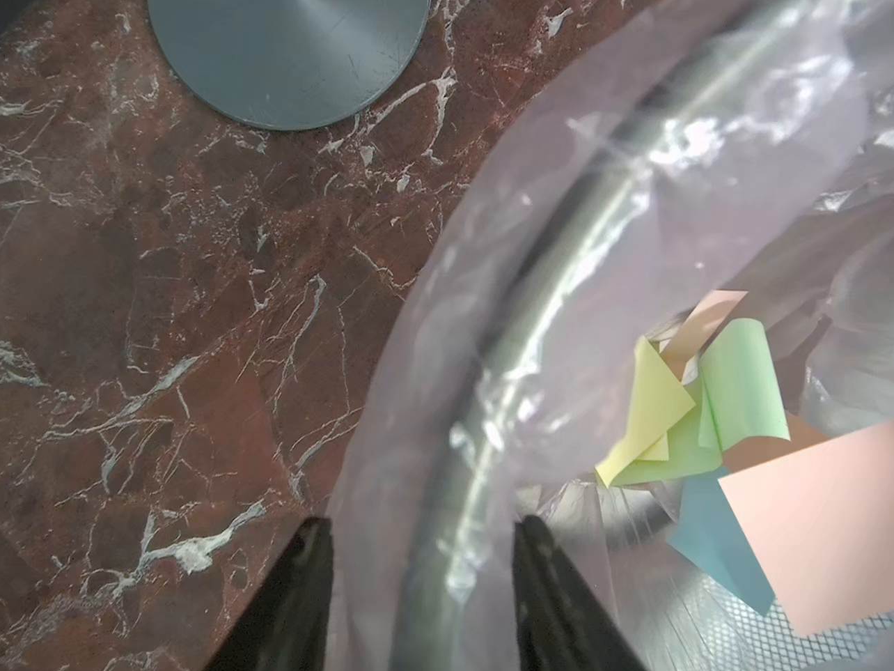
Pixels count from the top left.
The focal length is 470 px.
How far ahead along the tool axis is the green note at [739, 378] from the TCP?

4 in.

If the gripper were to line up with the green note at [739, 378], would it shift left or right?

Right.

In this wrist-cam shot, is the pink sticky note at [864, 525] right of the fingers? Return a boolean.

True

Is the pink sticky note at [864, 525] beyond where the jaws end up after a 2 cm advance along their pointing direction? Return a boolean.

True

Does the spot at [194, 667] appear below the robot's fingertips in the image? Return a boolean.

True.

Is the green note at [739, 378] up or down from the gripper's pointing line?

Down.

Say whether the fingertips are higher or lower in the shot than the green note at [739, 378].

Lower.

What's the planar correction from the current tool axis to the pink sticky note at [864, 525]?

6 in to the right and 3 in down.

